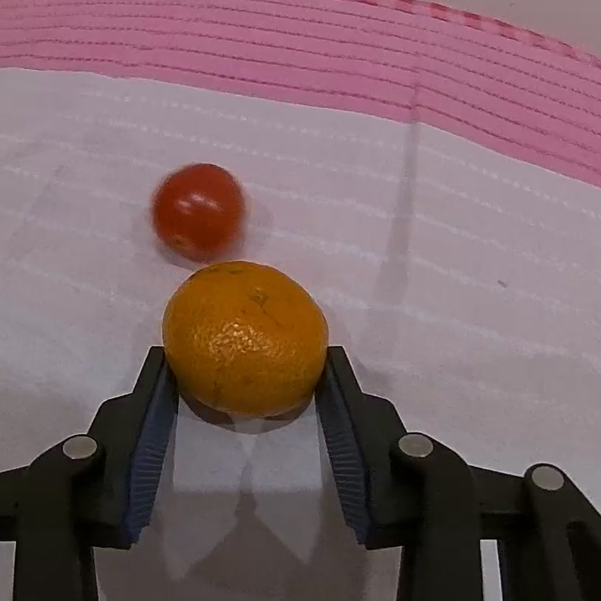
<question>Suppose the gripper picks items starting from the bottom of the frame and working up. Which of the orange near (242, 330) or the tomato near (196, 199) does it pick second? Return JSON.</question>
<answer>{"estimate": "the tomato"}</answer>
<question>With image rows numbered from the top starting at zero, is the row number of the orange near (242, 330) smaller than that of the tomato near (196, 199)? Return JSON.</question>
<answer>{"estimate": "no"}</answer>
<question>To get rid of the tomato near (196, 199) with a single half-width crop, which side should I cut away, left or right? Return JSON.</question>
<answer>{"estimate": "left"}</answer>
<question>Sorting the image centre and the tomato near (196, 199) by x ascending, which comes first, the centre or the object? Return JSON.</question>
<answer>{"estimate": "the object"}</answer>
